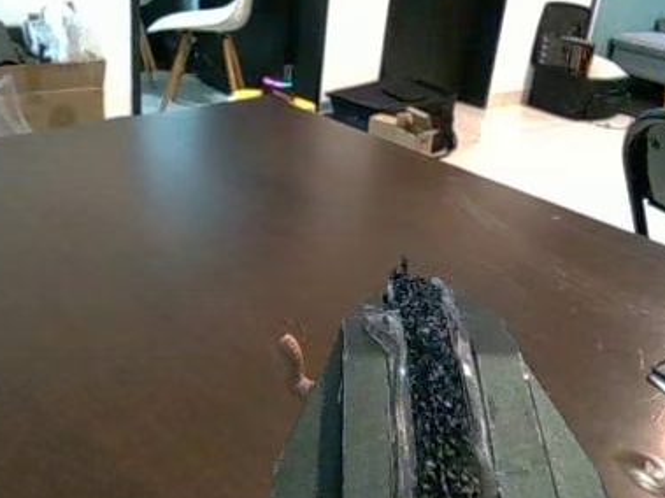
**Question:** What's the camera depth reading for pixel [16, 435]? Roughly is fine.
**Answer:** 30 centimetres.

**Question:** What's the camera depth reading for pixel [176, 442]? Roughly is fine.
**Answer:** 30 centimetres.

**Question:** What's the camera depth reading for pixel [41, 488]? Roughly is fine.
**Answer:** 28 centimetres.

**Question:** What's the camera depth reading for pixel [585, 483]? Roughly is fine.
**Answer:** 7 centimetres.

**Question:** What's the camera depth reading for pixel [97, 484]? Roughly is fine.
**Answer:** 28 centimetres.

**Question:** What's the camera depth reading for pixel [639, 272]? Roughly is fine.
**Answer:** 49 centimetres.

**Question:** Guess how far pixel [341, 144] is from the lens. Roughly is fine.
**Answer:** 68 centimetres.

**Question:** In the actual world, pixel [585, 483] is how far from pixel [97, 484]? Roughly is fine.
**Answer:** 25 centimetres.

